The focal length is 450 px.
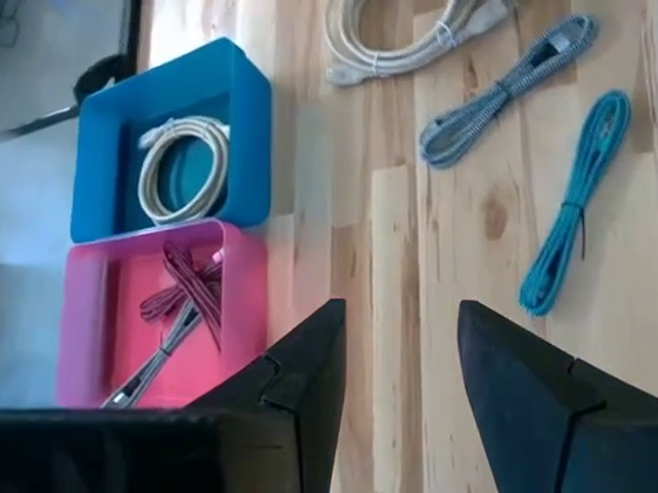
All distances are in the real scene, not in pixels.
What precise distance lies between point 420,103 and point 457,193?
0.094 metres

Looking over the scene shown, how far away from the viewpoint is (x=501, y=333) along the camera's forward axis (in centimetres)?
8.2

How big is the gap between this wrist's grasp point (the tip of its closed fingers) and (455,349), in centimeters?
25.7

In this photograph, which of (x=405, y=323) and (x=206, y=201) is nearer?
(x=405, y=323)

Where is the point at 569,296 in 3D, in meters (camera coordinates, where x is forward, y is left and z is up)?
(0.306, -0.173, -0.036)

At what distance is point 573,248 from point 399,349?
15.8 cm

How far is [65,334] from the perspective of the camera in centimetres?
53.1

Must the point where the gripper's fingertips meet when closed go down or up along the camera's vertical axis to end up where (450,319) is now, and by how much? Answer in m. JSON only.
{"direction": "down", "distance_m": 0.039}

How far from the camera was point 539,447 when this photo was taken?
6.3 cm

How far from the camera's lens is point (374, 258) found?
0.396 metres

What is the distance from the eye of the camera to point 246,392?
0.064 meters

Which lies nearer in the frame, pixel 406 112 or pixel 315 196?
pixel 406 112

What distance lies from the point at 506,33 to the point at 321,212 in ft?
0.740

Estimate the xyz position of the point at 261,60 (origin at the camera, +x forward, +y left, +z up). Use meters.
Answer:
(0.511, 0.076, 0.211)

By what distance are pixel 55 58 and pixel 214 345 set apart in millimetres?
2735

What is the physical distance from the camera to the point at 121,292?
22.66 inches

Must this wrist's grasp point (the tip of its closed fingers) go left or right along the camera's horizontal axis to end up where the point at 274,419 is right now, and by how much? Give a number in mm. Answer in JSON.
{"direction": "left", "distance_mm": 25}

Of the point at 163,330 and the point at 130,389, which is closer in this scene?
the point at 130,389

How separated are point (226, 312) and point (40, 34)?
3041 millimetres

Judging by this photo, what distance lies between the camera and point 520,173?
0.338 metres

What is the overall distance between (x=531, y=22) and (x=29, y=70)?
3.103m

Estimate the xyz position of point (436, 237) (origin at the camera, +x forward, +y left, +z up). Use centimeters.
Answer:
(36.7, -9.0, 0.7)

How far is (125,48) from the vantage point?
632 millimetres

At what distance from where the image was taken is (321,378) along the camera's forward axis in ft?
0.258

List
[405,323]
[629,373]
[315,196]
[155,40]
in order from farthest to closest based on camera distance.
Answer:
[155,40] > [315,196] > [405,323] > [629,373]

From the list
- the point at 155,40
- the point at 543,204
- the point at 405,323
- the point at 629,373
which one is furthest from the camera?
the point at 155,40

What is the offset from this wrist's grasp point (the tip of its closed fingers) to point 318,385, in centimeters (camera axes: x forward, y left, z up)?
(-3.2, 2.0, -0.4)
